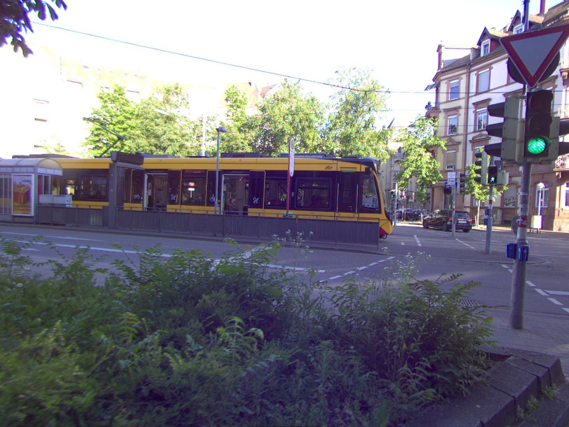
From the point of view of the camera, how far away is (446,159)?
37856 mm

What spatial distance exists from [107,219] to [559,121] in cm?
1507

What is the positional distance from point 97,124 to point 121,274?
35.3 metres

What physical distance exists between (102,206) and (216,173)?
16.2 feet

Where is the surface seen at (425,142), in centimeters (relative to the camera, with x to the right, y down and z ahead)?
(1493, -717, 3668)

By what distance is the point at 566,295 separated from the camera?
6385 millimetres

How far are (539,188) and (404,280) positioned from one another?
94.9ft

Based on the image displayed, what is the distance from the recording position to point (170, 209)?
13.9 meters

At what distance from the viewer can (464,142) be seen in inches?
1423

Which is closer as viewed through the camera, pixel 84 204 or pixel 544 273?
pixel 544 273

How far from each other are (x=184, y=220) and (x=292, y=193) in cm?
445

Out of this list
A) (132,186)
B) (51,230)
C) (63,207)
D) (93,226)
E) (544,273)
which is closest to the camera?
(544,273)

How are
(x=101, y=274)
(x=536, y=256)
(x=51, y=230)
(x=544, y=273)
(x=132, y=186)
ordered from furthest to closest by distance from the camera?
(x=132, y=186)
(x=51, y=230)
(x=536, y=256)
(x=544, y=273)
(x=101, y=274)

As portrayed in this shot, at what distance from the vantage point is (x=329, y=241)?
12.1 m

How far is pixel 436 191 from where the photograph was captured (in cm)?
3849

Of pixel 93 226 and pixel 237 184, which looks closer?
pixel 93 226

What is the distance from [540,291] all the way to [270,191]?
40.6 ft

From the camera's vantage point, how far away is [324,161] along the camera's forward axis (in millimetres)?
14199

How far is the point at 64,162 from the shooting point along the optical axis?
18354mm

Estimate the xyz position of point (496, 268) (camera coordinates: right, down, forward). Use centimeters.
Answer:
(532, 132, 869)

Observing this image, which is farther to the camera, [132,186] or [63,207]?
[132,186]

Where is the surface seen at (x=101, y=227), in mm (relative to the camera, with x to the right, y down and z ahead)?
(-7390, 555, 14304)

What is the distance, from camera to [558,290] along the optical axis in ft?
22.4
